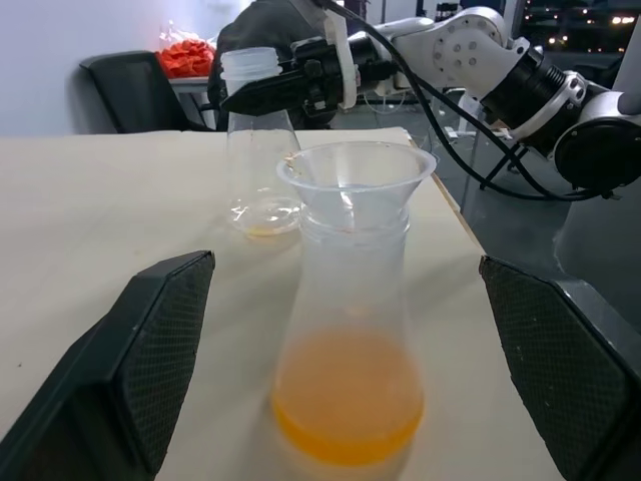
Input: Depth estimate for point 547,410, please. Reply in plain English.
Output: I'd estimate 72 mm.
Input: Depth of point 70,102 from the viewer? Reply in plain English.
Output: Its depth is about 889 mm.
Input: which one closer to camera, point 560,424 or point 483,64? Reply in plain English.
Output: Closer: point 560,424
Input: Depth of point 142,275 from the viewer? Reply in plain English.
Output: 78 mm, roughly.
